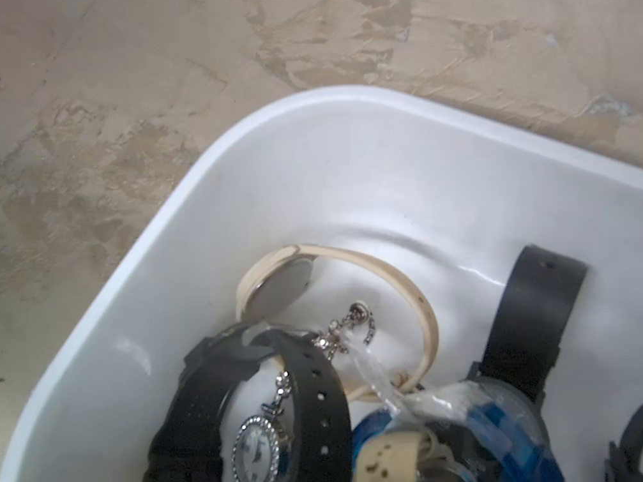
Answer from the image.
[request] Between the surface at (555, 62) and the surface at (121, 29), what's closest to the camera? Reply in plain English.
[reply] Closer: the surface at (555, 62)
[request] Between the surface at (90, 203) and the surface at (129, 353), what's closest to the camera? Reply in plain English.
[reply] Closer: the surface at (129, 353)
[request] Between the surface at (500, 312) and the surface at (638, 128), what's closest to the camera? Reply in plain English.
[reply] Closer: the surface at (500, 312)
[request] What's the distance to the surface at (597, 386) from the camera position? Reply in plain English.
[reply] It's 14.0 cm away.
[request] Let me check the distance from the surface at (90, 203) to the surface at (129, 353). Reply in plain English.
[reply] ~13.3 cm
[request] Calculate the distance from the surface at (500, 312) to the surface at (121, 29). Reply in plain English.
[reply] Roughly 29.5 cm.
